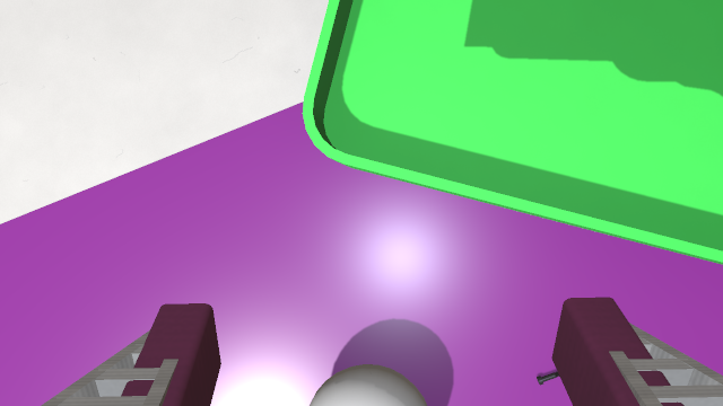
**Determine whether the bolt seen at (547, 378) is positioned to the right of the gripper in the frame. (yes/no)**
Yes.

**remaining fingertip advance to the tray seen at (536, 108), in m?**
Roughly 0.225 m.

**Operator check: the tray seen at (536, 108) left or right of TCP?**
Right.

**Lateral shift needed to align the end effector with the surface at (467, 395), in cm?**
5.9 cm to the right.

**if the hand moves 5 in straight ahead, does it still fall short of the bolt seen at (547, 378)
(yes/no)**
Yes.

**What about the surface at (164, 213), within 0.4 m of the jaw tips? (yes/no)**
Yes.

